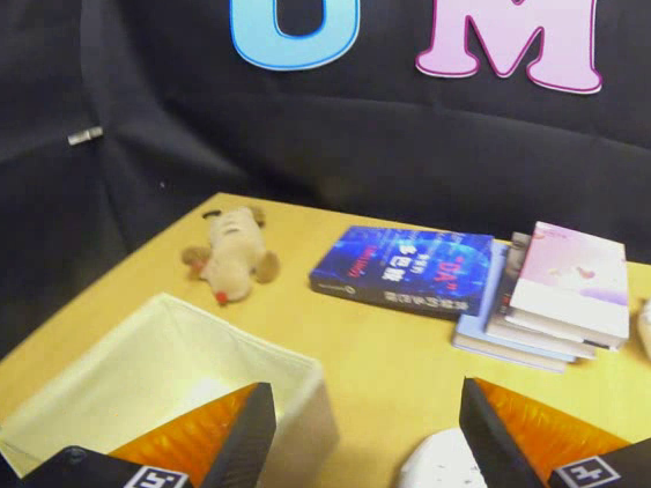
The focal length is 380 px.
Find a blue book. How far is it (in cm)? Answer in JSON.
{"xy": [402, 268], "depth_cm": 54.1}
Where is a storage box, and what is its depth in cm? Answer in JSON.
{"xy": [162, 372], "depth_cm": 33.6}
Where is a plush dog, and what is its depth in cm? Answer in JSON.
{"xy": [231, 254], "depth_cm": 58.2}
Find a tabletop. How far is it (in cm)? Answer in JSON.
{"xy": [382, 361], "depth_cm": 45.5}
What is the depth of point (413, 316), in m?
0.530
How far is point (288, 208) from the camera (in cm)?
87.0
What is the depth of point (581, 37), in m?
0.530
